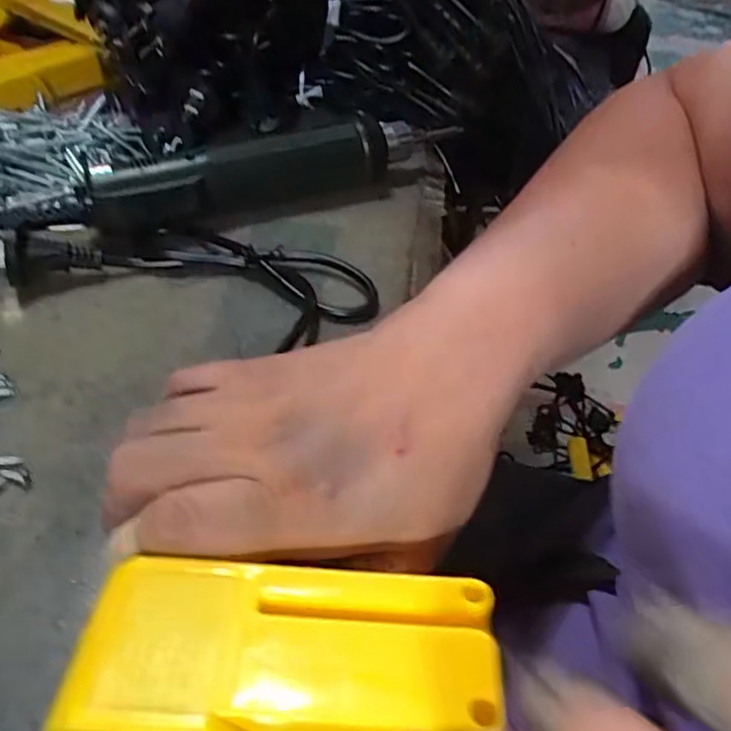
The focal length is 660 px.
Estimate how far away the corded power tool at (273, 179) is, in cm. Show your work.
Edge pixels: (91, 205), (458, 131)
Actual span parallel to the image plane ≈ 23.9 cm
Span in the image = √((458 − 91)² + (205 − 131)²) = 374 px
Distance from the camera = focal length × actual span ÷ span in the image = 660 × 23.9 ÷ 374 = 42.2 cm
